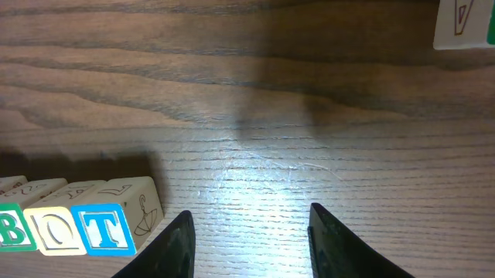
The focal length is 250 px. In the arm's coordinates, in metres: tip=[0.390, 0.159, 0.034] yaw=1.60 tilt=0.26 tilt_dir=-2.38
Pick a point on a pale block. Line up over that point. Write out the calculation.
Pale block: pixel (11, 182)
Spot straight below the gripper: (259, 184)
Gap right in the image ≈ -0.155 m
Gap up in the image ≈ -0.007 m
Image right, in the arm's axes = (cos(yaw), sin(yaw)) = (cos(1.60), sin(1.60)) = (-0.029, 1.000)
Image up, in the arm's axes = (-sin(yaw), cos(yaw)) = (-1.000, -0.029)
Move = gap right × image right + gap up × image up = -0.155 × (-0.029, 1.000) + (-0.007) × (-1.000, -0.029) = (0.011, -0.155) m
New position = tip + move = (0.390, 0.159) + (0.011, -0.155) = (0.401, 0.004) m
Length of the move = √(0.011² + (-0.155)²) = 0.155 m
Lined up before moving (within 0.02 m)? 0.155 ≥ 0.02, so no
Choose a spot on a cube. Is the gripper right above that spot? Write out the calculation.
Cube: pixel (23, 196)
Spot straight below the gripper: (259, 184)
Gap right in the image ≈ -0.127 m
Gap up in the image ≈ -0.007 m
Image right, in the arm's axes = (cos(yaw), sin(yaw)) = (cos(1.60), sin(1.60)) = (-0.029, 1.000)
Image up, in the arm's axes = (-sin(yaw), cos(yaw)) = (-1.000, -0.029)
Move = gap right × image right + gap up × image up = -0.127 × (-0.029, 1.000) + (-0.007) × (-1.000, -0.029) = (0.011, -0.127) m
New position = tip + move = (0.390, 0.159) + (0.011, -0.127) = (0.401, 0.032) m
Length of the move = √(0.011² + (-0.127)²) = 0.127 m
Lined up (within 0.02 m)? 0.127 ≥ 0.02, so no
